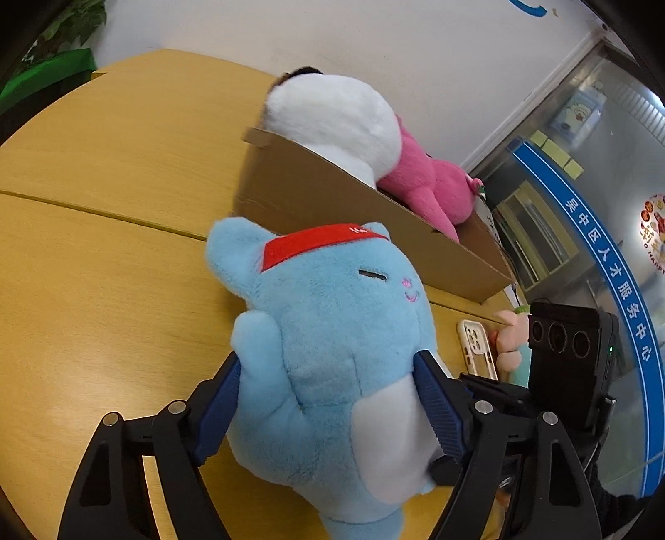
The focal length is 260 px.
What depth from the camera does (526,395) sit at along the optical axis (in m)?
0.156

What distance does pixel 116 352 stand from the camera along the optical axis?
0.101 m

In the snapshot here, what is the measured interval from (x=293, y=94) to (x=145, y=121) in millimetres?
190

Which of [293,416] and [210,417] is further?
[293,416]

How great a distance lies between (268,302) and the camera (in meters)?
0.109

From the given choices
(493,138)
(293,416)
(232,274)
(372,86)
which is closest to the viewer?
(293,416)

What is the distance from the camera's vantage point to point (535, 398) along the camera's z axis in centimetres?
15.0

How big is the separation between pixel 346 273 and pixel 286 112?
172 millimetres

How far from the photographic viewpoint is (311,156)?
0.495 ft

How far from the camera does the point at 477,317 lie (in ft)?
1.197

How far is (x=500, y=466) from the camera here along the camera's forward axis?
0.145 ft

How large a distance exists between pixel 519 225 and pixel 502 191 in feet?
0.626

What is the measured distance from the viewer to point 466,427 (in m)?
0.063

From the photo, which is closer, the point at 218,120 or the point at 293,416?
the point at 293,416

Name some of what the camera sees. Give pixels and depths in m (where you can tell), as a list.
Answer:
- blue plush cat [332, 353]: 0.097 m
- cardboard box [332, 195]: 0.179 m
- wooden table [104, 291]

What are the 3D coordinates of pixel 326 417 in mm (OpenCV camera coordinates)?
(-1, 53, 94)

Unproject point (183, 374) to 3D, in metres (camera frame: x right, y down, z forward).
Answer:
(-0.081, 0.049, 0.119)

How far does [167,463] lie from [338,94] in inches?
10.15
